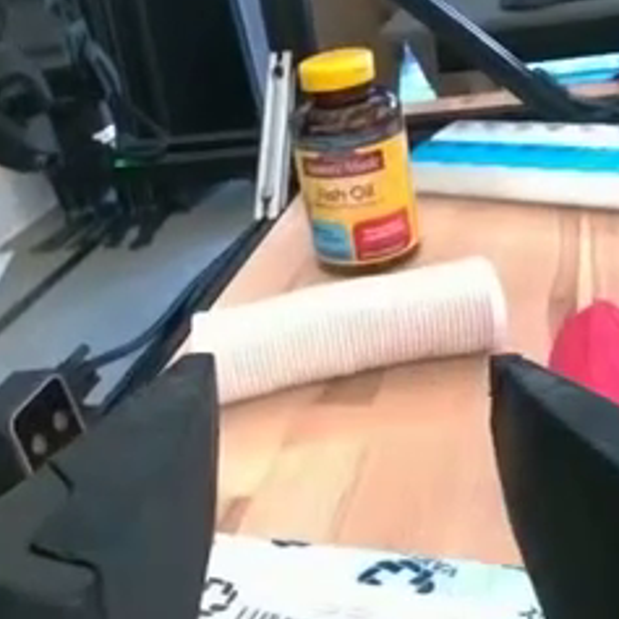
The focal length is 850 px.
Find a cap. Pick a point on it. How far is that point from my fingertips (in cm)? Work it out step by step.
Where the fingertips would meet: at (370, 384), depth: about 10.9 cm
Cap: at (338, 69), depth: about 51.6 cm
Ahead = object depth - fingertip depth = 51.6 - 10.9 = 40.7 cm
Right of the fingertips: about 2.0 cm
Down from the fingertips: about -12.3 cm
Straight-line distance = sqrt(ahead^2 + right^2 + down^2) = sqrt(40.7^2 + 2.0^2 + (-12.3)^2) = 42.6 cm
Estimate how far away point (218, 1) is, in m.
3.057
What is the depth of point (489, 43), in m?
0.682
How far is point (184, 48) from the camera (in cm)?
312.8
